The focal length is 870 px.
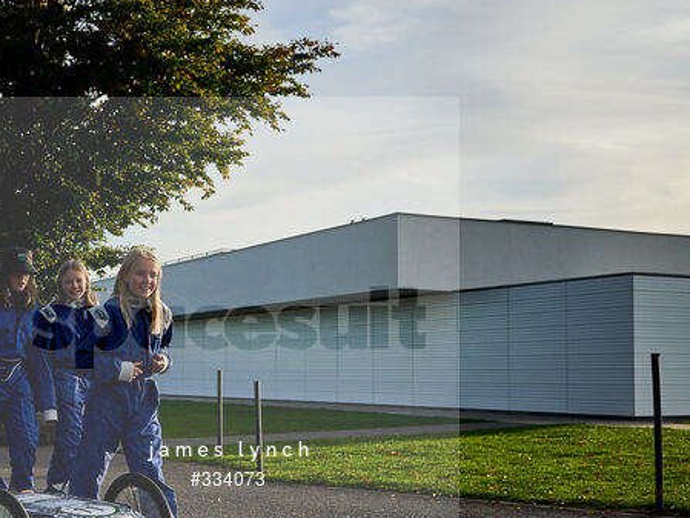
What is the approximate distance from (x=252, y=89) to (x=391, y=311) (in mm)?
15363

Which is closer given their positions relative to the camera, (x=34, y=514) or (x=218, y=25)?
(x=34, y=514)

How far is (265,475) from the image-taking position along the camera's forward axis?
35.2 ft

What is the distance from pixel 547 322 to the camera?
25.4 m

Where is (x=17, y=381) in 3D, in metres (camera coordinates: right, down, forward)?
(-2.52, 0.94, 6.43)

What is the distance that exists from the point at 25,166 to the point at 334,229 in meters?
17.4

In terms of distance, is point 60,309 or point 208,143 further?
point 208,143

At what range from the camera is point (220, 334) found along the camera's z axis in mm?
39752

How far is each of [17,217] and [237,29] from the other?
5.67 m

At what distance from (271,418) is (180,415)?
11.0ft

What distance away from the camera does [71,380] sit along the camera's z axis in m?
6.50

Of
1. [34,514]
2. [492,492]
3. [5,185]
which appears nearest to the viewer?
[34,514]

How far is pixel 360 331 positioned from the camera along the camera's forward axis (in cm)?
3234

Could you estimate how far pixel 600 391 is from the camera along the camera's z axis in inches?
938

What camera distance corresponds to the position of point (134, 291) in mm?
5716

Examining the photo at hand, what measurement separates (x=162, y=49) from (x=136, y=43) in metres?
0.47

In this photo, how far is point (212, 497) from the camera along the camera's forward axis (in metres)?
8.89

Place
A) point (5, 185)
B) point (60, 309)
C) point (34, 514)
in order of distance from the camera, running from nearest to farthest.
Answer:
1. point (34, 514)
2. point (60, 309)
3. point (5, 185)

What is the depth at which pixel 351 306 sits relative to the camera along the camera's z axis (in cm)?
3284

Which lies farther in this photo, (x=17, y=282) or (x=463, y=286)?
(x=463, y=286)

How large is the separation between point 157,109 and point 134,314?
33.9 feet

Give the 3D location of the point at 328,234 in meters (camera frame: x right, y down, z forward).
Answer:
(-0.66, -0.86, 31.92)

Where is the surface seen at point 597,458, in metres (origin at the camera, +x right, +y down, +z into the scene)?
(3.72, 3.00, 13.44)
